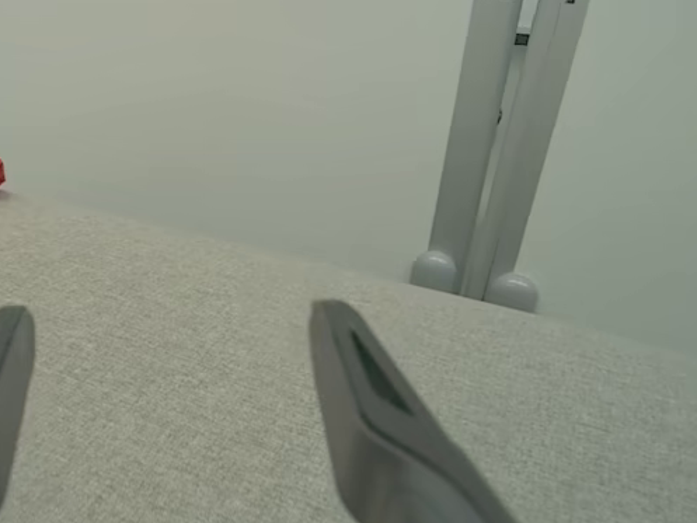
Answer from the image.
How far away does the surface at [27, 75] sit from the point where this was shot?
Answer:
73.0 cm
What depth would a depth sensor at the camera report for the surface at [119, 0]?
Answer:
66.3 cm
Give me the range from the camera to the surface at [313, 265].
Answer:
39.4 cm
